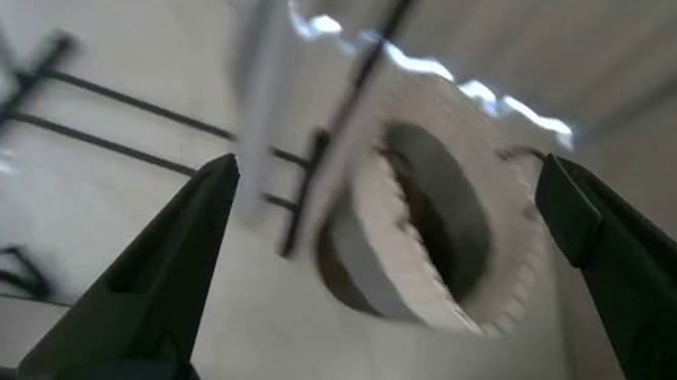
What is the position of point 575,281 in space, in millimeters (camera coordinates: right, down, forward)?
(733, 282, 1204)

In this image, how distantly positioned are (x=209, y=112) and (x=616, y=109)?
1.465 meters

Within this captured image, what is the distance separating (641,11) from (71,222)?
1.641m

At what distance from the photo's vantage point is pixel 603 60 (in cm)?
130.8

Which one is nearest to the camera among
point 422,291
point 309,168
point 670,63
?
point 422,291

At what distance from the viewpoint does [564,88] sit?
1446 millimetres

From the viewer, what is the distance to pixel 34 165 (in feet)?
3.099

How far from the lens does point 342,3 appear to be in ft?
4.436

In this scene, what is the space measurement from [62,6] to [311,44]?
726 millimetres

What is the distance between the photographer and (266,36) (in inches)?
17.53

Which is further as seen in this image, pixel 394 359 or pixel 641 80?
pixel 641 80

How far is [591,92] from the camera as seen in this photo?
1.433 metres

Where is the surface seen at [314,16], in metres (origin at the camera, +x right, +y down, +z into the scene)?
(-0.081, -0.605, 1.390)

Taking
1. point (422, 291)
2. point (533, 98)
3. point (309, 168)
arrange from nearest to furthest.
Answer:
point (422, 291)
point (309, 168)
point (533, 98)

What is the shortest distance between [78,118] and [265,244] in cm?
56.1

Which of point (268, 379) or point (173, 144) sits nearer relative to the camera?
point (268, 379)

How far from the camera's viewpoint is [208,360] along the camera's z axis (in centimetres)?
88.8

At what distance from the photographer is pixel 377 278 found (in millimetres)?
794

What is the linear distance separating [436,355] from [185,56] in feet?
3.641

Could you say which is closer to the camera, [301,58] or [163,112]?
[163,112]

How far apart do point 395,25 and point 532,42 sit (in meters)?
0.912

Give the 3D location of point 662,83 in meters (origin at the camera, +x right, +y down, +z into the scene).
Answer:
(1.134, -0.371, 1.322)

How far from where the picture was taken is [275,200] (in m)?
1.090
